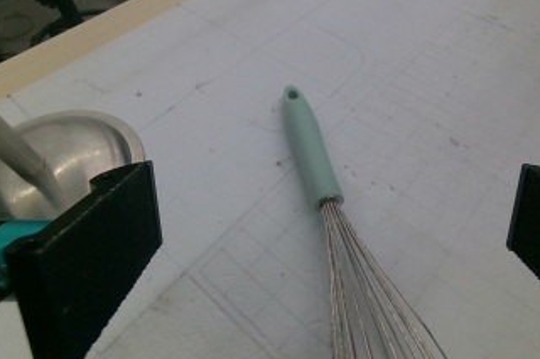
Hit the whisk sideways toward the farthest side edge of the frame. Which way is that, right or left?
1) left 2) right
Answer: 1)
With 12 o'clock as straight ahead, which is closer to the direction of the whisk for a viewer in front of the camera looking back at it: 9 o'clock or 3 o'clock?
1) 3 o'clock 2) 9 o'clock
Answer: 2)
